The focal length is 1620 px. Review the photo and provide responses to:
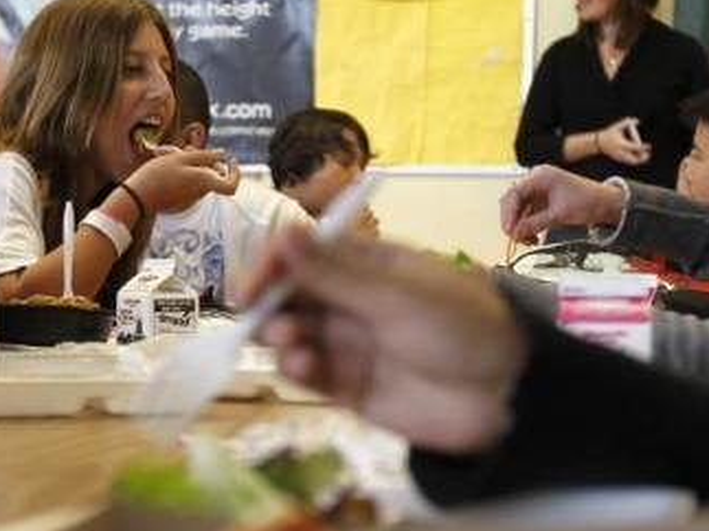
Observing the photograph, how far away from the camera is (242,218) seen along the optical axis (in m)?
3.44

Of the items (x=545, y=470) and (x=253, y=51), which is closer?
(x=545, y=470)

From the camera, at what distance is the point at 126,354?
1.59m

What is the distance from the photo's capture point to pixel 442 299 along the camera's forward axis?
71cm

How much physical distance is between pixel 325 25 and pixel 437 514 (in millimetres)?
4127

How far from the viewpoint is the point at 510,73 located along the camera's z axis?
4615 mm

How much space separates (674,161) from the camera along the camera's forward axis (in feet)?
14.4

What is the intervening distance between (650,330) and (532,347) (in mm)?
681

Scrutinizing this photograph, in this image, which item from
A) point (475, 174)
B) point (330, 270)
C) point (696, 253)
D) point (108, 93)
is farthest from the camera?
point (475, 174)

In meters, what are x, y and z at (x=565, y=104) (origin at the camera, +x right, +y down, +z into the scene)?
(0.56, -0.43, 4.36)

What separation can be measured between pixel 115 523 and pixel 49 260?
2.02 m

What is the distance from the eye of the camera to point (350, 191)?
29.6 inches

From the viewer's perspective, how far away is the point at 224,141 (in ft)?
15.8

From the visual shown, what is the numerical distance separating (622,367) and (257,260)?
7.0 inches

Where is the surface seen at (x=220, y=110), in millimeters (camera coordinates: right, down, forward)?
(-402, -463, 4860)

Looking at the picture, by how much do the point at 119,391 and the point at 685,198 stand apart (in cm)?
80

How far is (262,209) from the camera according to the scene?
3.47m

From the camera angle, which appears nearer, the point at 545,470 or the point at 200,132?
the point at 545,470

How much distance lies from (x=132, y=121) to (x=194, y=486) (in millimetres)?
2571

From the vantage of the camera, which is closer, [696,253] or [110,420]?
[110,420]

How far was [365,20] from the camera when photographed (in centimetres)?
473

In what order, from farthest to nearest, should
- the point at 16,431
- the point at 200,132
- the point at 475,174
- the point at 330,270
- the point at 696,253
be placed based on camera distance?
the point at 475,174
the point at 200,132
the point at 696,253
the point at 16,431
the point at 330,270

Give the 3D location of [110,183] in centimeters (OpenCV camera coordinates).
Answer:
(-49, -16, 322)
